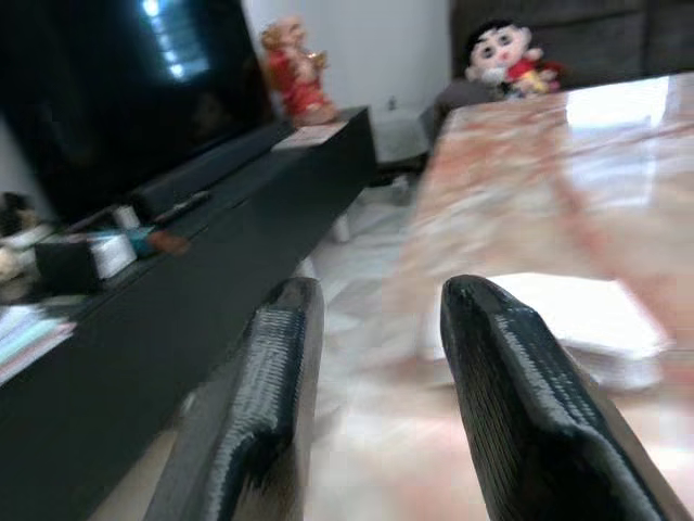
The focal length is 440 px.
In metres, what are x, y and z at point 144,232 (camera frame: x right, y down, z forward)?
(-0.425, -0.049, 0.903)

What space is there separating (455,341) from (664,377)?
0.193m

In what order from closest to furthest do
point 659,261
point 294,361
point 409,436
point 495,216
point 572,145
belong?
point 294,361
point 409,436
point 659,261
point 495,216
point 572,145

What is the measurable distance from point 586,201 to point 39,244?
35.81 inches

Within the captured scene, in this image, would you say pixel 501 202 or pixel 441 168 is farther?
pixel 441 168

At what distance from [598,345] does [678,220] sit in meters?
0.194

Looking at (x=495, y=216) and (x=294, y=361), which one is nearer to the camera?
(x=294, y=361)

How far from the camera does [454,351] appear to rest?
0.306 ft

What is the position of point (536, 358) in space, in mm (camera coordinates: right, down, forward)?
(27, 15, 63)

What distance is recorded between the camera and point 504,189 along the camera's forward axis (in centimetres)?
47.0

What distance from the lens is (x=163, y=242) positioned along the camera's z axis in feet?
2.979

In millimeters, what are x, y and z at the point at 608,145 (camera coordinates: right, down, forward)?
(309, -132, 520)

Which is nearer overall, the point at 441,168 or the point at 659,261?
the point at 659,261

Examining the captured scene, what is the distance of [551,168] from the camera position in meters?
0.493

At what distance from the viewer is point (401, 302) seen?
32.5 cm

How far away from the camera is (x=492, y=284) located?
88 millimetres

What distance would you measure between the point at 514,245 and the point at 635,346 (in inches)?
5.99

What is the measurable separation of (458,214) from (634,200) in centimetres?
15.5

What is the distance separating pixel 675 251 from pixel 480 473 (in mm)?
318

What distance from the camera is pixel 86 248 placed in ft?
2.626

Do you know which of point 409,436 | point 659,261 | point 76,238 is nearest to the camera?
point 409,436

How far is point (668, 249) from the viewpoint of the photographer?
1.034 feet

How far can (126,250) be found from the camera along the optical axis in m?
0.886
